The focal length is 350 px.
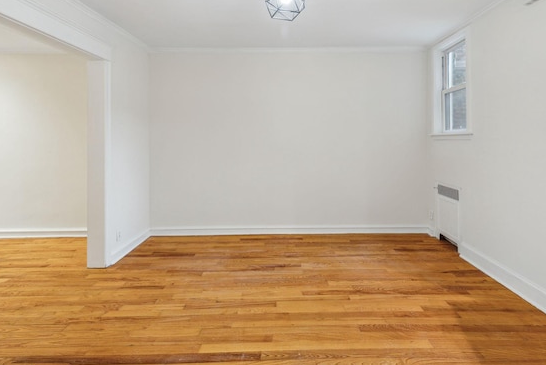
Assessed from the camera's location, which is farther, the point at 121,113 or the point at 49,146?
the point at 49,146

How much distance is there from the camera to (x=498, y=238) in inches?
126

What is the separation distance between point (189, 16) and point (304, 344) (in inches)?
125

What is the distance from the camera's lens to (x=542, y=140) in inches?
103

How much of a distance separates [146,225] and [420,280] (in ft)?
11.5

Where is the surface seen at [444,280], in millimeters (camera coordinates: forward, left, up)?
(3253, -1593, -908)

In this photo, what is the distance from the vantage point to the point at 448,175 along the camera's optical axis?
420cm

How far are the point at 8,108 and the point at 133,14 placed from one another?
104 inches

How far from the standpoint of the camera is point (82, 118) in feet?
16.0

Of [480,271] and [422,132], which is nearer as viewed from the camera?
[480,271]

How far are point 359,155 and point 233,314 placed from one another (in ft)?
9.85

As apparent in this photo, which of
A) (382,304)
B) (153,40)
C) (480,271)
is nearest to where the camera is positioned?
(382,304)

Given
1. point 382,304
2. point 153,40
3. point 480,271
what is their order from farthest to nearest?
point 153,40 → point 480,271 → point 382,304

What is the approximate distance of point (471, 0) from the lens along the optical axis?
3151mm

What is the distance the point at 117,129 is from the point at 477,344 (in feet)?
12.6

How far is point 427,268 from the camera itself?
11.7 feet

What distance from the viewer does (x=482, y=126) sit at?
3.41 m

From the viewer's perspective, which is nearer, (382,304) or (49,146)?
(382,304)

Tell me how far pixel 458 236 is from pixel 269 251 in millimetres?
2175

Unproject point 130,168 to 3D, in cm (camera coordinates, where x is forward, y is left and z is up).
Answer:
(431, 171, 17)

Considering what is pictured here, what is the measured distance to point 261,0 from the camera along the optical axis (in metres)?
3.14

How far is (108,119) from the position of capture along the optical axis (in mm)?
3724

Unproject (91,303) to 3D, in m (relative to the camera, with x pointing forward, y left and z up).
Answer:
(2.92, 1.47, -0.98)
